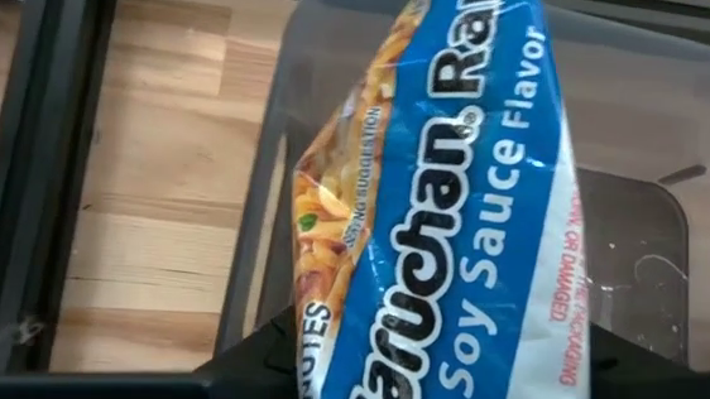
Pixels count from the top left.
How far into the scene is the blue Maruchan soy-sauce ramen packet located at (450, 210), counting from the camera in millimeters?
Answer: The camera is separated from the blue Maruchan soy-sauce ramen packet located at (450, 210) by 59 mm.
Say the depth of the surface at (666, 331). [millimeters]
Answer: Seen from the camera, the surface at (666, 331) lies at a depth of 173 mm.
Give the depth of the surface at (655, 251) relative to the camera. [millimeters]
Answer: Judging by eye, the surface at (655, 251) is 181 mm from the camera.
